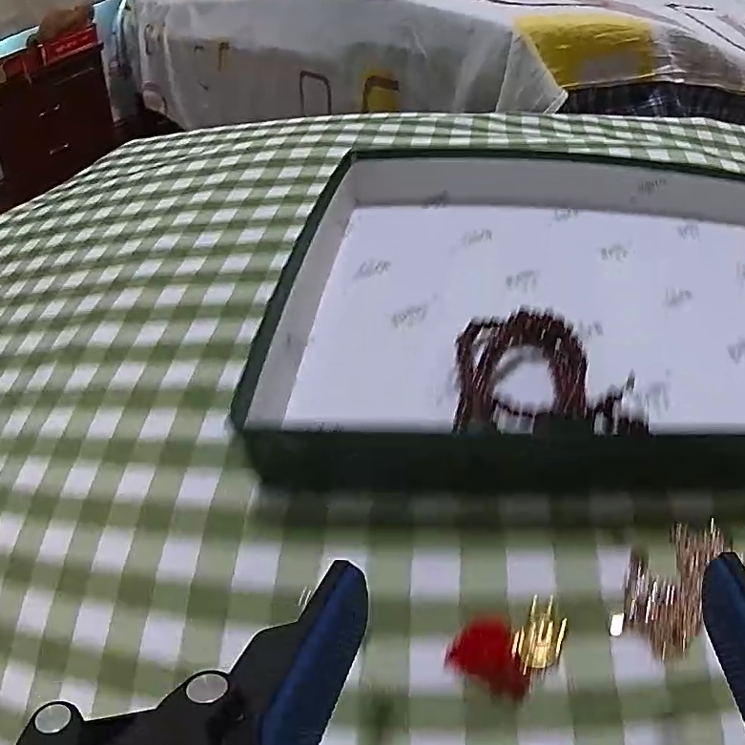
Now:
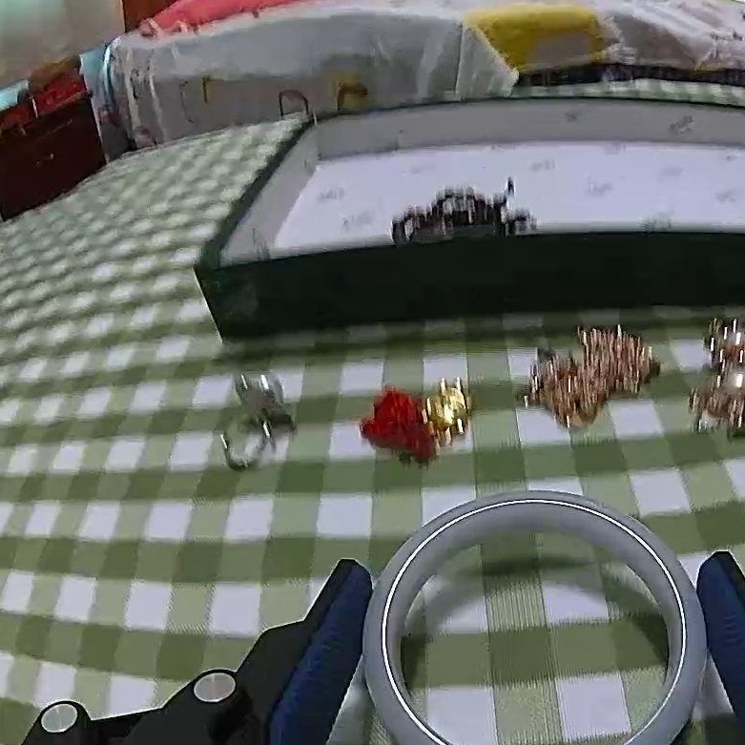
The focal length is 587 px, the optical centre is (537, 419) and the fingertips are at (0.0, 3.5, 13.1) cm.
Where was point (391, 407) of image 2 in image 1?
[483, 645]
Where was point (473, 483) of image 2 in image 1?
[571, 733]
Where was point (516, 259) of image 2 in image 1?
[611, 447]
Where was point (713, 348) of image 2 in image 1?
out of view
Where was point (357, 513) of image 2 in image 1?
out of view
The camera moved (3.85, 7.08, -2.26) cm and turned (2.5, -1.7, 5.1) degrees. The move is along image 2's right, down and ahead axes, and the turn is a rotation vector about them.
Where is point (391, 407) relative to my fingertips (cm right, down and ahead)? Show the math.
In image 1: (483, 645)
Lens distortion: small
Corrected for the turn = (483, 645) rotated by (-2.5, 1.7, -5.1) degrees = (521, 678)
Shift in y = 678 − 407 = 271 px
Pixels from centre = 678 − 419 = 259 px
Depth = (focal length × move down − pixels from centre × move ahead) ÷ shift = (587 × 7.08 − 259 × (-2.26)) ÷ 271 = (4155.96 − (-585.34)) ÷ 271 = 4741.3 ÷ 271 = 17.5 cm
Right of the camera = (x − centre x) × depth ÷ focal length = (391 − 537) × 17.5 ÷ 587 = -4.4 cm
Down from the camera = (y − centre y) × depth ÷ focal length = (407 − 419) × 17.5 ÷ 587 = -0.4 cm
Offset = (right, down, depth) − fingertips = (-4.4, -0.4, 17.5) − (0.0, 3.5, 13.1) = (-4.4, -3.9, 4.4) cm
Between the fingers? no
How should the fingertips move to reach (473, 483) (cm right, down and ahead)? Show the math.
In image 1: (571, 733)
Lens distortion: too large to triangulate
Depth by eye ≈ 16.1 cm
Right of the camera = (x − centre x) × depth ÷ focal length = (473 − 537) × 16.1 ÷ 587 = -1.8 cm
Down from the camera = (y − centre y) × depth ÷ focal length = (483 − 419) × 16.1 ÷ 587 = 1.8 cm
Offset = (right, down, depth) − fingertips = (-1.8, 1.8, 16.1) − (0.0, 3.5, 13.1) = (-1.8, -1.7, 3.0) cm
Between the fingers? no
